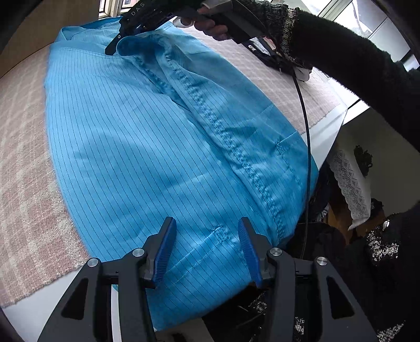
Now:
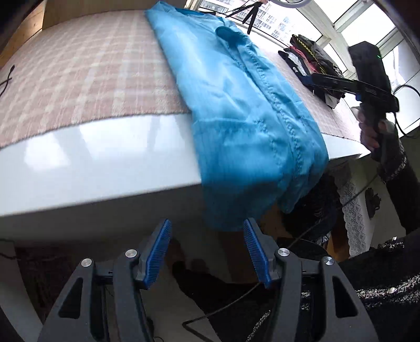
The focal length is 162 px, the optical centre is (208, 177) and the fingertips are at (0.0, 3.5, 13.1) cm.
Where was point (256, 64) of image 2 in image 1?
[185, 81]
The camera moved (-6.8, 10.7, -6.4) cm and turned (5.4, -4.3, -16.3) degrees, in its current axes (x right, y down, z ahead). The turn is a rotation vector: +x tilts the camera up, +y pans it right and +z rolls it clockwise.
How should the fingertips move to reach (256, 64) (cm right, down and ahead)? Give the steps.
Same point in image 1: (185, 81)
Lens distortion: too large to triangulate
Depth ≈ 22.9 cm
Right of the camera ≈ 8.6 cm
Down from the camera ≈ -20.1 cm
Offset = (right, down, depth) − fingertips = (8.6, -20.1, 22.9) − (0.0, 3.5, 13.1) = (8.6, -23.6, 9.8) cm
Between the fingers? no
